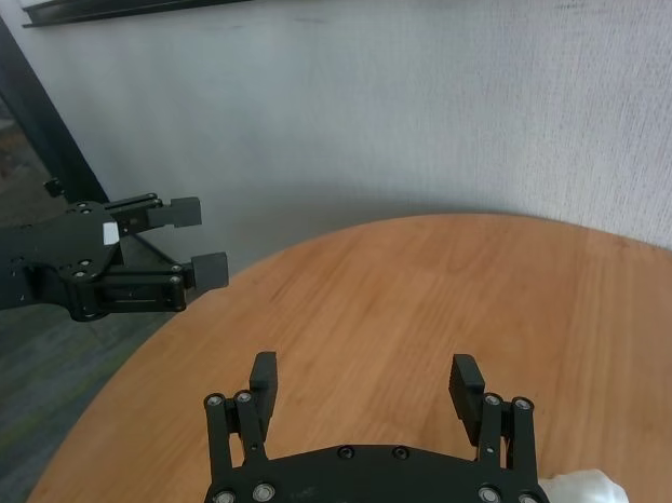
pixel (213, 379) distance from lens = 14.7 in
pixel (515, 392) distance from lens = 12.1 in
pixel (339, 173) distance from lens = 26.5 in
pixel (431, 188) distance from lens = 21.8 in
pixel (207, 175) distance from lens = 41.3 in
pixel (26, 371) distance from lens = 59.3 in
